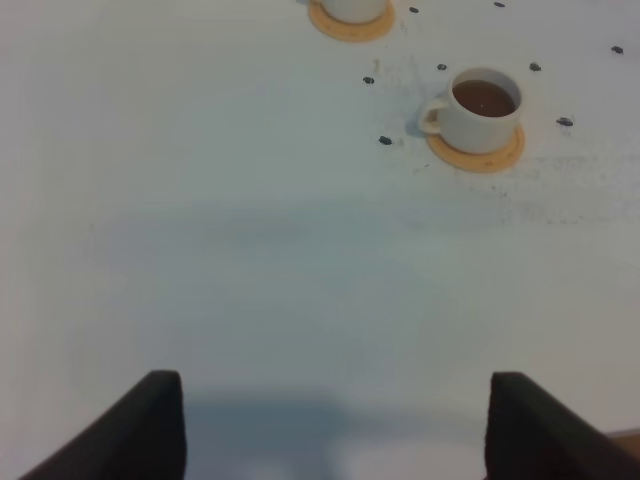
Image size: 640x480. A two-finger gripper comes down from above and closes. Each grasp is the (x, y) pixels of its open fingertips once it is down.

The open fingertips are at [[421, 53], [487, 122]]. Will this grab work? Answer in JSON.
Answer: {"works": false, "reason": "finger_hits_object"}

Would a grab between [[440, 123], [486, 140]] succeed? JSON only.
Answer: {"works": false, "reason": "too_narrow"}

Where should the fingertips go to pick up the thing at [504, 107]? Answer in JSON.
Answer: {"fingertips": [[415, 109], [524, 135]]}

